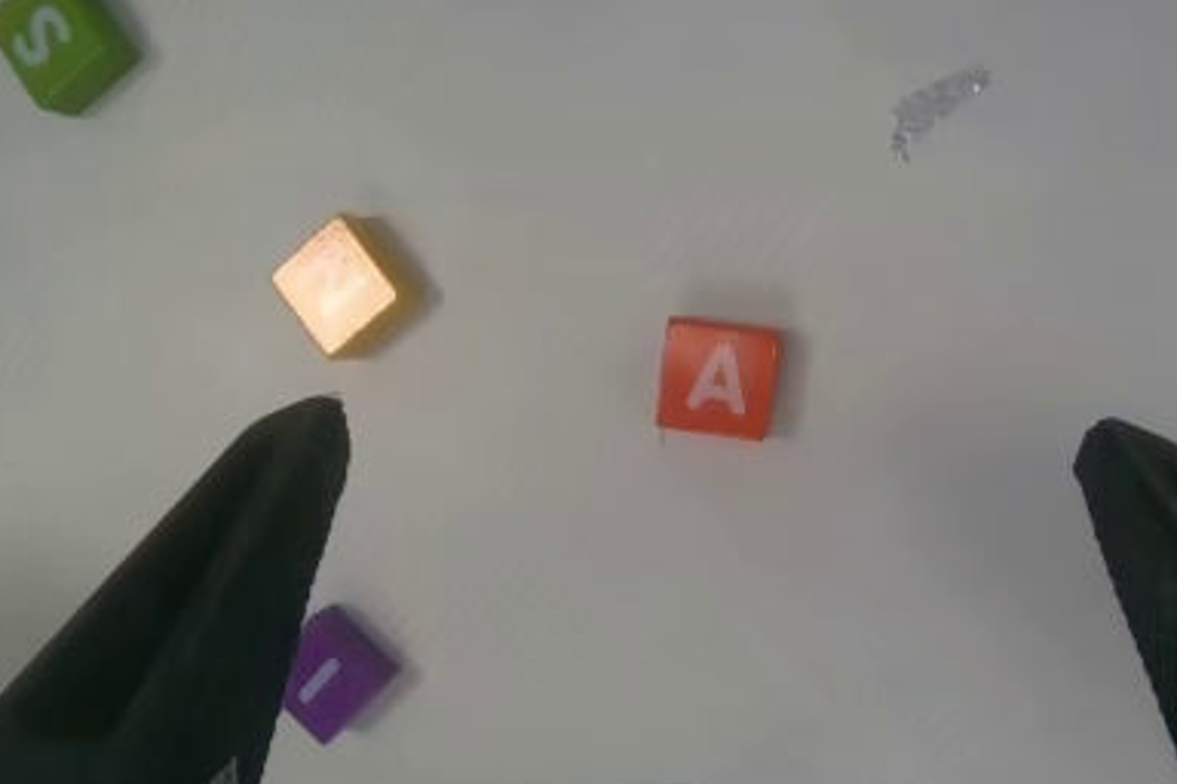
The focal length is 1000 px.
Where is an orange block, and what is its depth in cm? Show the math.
Location: (718, 362)
Edges: (664, 370), (776, 386)
Size in pixels = √((776 − 664)² + (386 − 370)²) = 113 px
Physical size ≈ 3.0 cm
Distance from the camera = focal length × physical size ÷ size in pixels = 1000 × 3.0 ÷ 113 = 26.5 cm
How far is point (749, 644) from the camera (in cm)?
28.9
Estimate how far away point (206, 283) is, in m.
0.302
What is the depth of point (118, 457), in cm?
31.5
